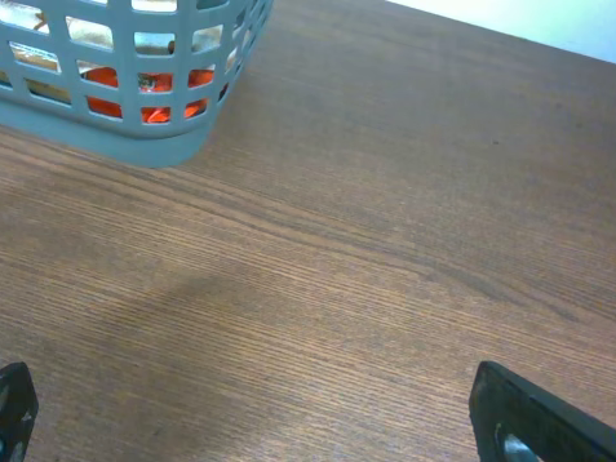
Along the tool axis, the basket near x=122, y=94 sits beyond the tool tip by 0.16 metres.
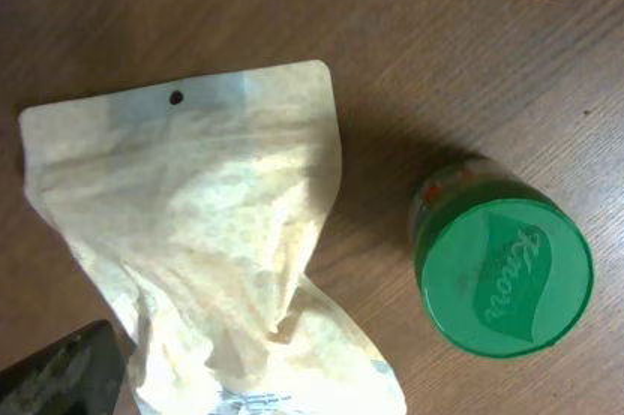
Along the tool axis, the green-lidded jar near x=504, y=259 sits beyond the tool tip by 0.08 metres.
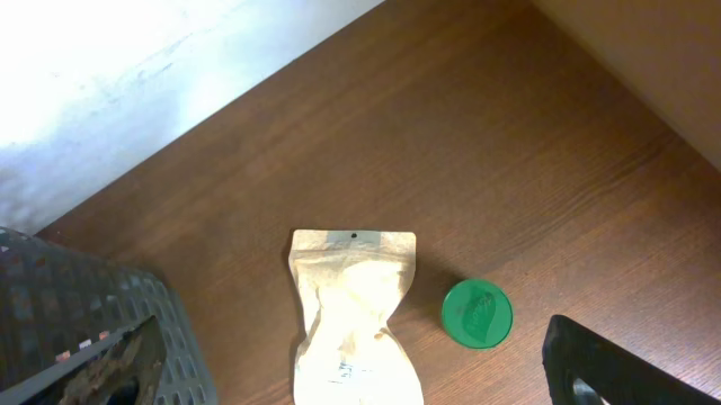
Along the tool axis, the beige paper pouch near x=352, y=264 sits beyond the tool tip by 0.29 metres.
